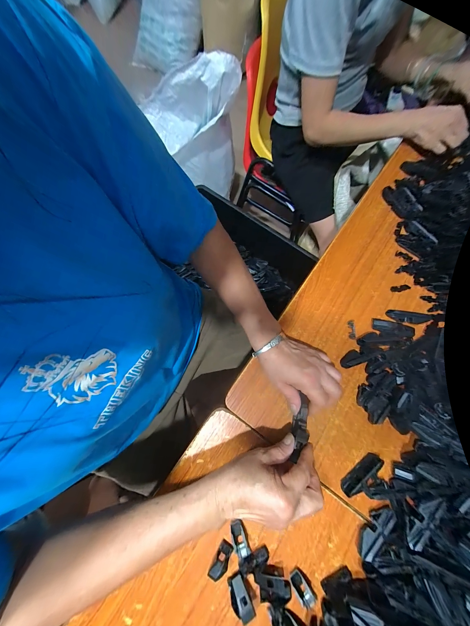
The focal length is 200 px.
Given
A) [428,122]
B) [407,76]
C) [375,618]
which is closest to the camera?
[375,618]

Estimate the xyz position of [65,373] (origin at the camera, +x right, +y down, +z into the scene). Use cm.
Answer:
(-14.2, 5.1, 16.8)

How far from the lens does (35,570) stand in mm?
194

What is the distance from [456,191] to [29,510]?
86.2 cm

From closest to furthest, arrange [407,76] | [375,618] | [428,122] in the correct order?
[375,618], [428,122], [407,76]

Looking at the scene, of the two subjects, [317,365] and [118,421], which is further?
[317,365]

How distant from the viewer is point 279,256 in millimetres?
847

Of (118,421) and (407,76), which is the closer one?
(118,421)

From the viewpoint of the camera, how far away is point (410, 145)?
505mm

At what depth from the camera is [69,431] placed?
187 mm

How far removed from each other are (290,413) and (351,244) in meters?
0.35

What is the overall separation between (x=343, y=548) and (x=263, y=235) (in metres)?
0.81

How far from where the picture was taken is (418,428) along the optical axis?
0.31 metres

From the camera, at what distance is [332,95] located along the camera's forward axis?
1.732 ft

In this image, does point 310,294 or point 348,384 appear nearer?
point 348,384

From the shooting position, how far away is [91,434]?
0.21 metres

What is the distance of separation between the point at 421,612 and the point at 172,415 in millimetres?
432

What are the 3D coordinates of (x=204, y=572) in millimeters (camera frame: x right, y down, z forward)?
(-42, 352, 274)

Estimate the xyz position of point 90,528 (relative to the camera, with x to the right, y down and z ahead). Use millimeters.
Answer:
(-161, 239, 224)

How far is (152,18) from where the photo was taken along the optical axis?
1237mm

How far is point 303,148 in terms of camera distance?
59.1 centimetres

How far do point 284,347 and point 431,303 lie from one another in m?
0.33

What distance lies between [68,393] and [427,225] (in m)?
0.66
